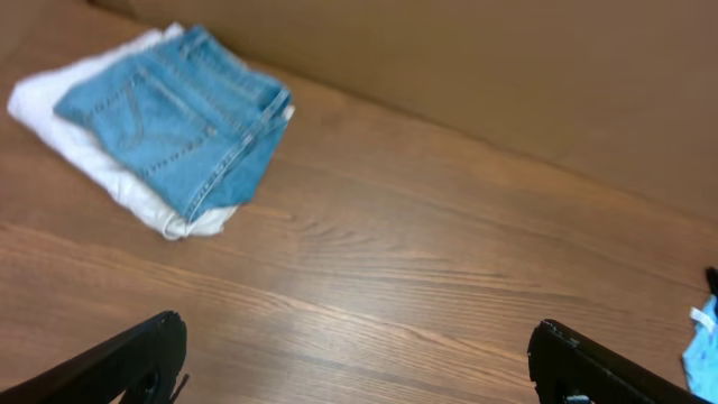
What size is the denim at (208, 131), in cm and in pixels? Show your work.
Actual size ≈ 24.2 cm
Endpoints: (122, 60), (261, 174)
Apparent size = √((261 − 122)² + (174 − 60)²) = 180 px
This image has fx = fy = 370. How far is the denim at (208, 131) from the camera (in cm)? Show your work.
Distance from the camera = focal length × actual size ÷ apparent size = 370 × 24.2 ÷ 180 = 49.7 cm
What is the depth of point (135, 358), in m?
0.075
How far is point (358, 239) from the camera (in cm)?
58.0
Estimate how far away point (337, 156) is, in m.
0.621
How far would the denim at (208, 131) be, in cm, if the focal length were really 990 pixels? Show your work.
Distance from the camera = focal length × actual size ÷ apparent size = 990 × 24.2 ÷ 180 = 133.1 cm
